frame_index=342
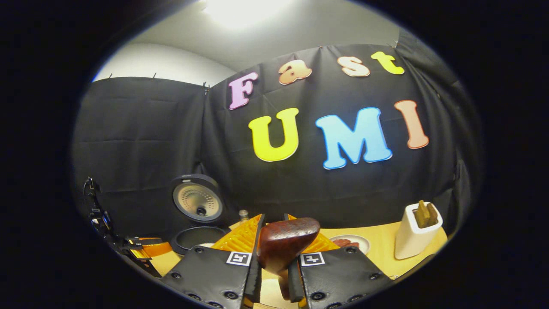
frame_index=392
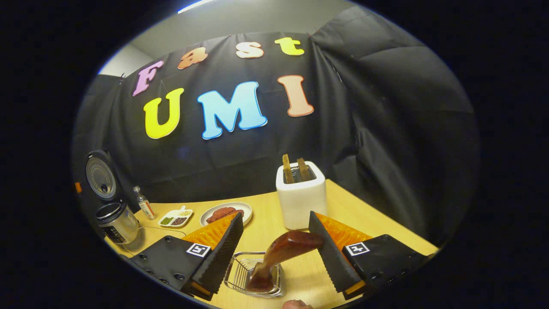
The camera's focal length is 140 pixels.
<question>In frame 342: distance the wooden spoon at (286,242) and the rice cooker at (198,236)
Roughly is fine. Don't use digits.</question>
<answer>five hundred fifty-three millimetres</answer>
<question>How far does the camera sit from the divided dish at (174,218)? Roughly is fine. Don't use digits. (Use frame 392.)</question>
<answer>four hundred twenty-one millimetres</answer>
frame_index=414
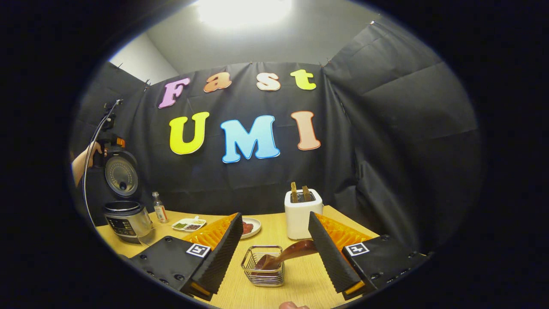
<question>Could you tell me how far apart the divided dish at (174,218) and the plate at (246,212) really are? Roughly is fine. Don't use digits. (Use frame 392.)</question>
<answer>three hundred forty-nine millimetres</answer>
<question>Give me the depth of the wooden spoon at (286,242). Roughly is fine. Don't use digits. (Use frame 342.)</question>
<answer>fifty-three millimetres</answer>
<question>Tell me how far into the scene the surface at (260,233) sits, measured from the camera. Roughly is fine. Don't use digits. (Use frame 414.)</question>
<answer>four hundred sixty-six millimetres</answer>
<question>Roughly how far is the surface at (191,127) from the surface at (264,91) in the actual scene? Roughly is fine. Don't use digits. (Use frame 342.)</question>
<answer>six hundred eighty-nine millimetres</answer>
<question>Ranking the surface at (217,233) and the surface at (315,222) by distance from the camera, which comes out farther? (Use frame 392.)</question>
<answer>the surface at (315,222)</answer>
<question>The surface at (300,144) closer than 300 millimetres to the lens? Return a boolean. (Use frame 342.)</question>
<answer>false</answer>
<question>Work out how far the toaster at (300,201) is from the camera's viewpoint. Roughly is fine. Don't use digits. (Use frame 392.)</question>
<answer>two hundred ninety-five millimetres</answer>
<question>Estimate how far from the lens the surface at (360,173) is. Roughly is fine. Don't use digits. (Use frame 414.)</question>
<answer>seven hundred sixty-three millimetres</answer>
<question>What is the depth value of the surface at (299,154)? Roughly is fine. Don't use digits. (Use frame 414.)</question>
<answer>eight hundred thirty-seven millimetres</answer>
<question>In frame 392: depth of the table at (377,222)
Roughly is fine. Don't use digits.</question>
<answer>two hundred fifty-two millimetres</answer>
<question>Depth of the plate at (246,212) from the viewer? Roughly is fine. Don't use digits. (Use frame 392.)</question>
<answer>four hundred fifty-eight millimetres</answer>
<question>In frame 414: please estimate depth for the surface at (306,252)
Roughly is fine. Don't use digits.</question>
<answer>one hundred thirty-two millimetres</answer>
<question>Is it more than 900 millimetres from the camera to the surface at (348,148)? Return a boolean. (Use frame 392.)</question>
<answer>false</answer>
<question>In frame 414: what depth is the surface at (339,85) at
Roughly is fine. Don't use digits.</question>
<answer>eight hundred sixty-seven millimetres</answer>
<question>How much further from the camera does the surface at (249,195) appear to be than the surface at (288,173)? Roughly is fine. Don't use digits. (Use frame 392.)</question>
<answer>three hundred fifty-six millimetres</answer>
